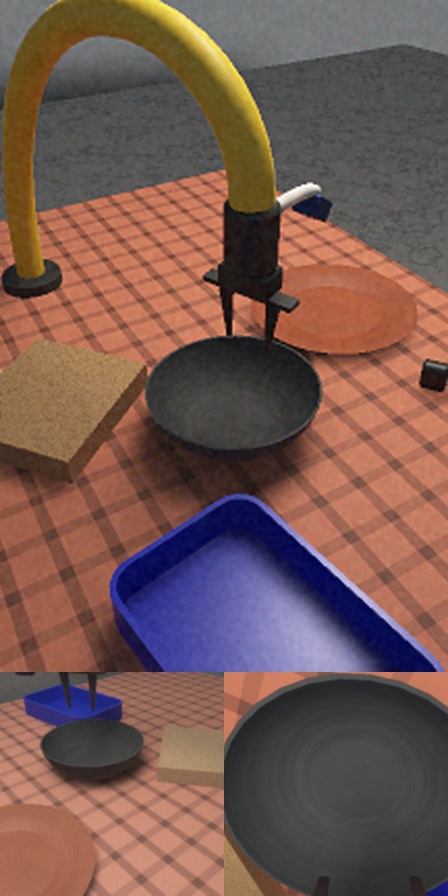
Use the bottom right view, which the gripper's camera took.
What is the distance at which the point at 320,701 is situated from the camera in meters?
0.187

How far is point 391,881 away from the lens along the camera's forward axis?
0.792 ft

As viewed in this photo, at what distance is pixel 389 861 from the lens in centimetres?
25.0

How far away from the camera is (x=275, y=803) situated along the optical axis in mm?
242

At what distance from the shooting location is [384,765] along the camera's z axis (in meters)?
0.227

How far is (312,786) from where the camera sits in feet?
0.810

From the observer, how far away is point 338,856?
0.261 m

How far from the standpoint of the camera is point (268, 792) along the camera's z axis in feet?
0.771
